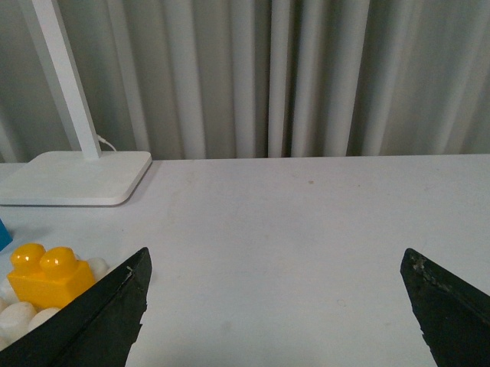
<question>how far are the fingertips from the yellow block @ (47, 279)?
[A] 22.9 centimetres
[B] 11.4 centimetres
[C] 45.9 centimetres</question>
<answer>[A]</answer>
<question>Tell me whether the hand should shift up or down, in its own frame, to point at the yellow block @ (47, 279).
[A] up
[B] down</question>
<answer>[B]</answer>
